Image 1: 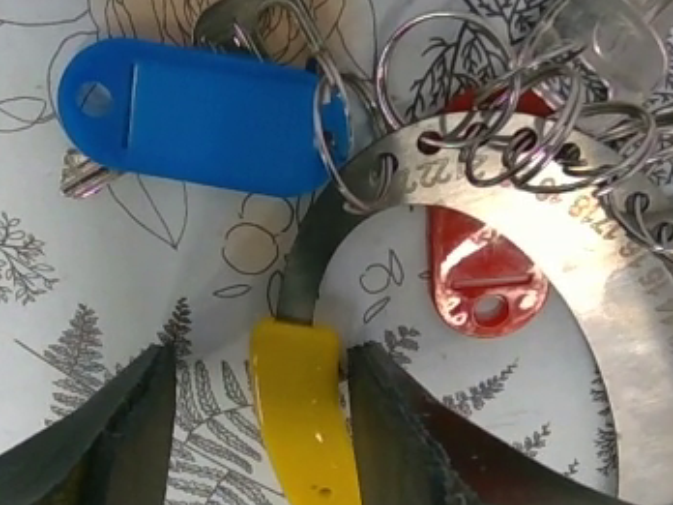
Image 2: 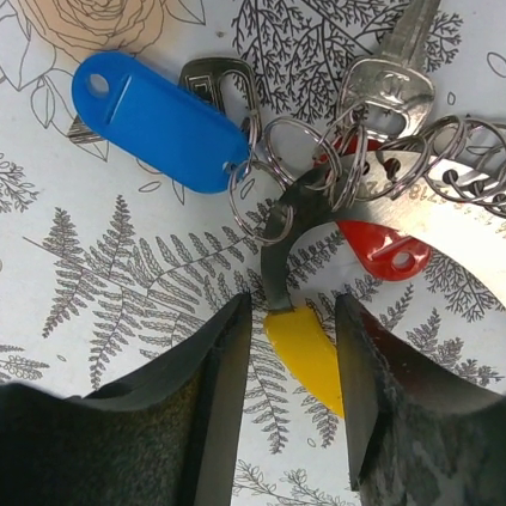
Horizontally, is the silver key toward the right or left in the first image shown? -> Right
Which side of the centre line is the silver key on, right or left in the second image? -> Right
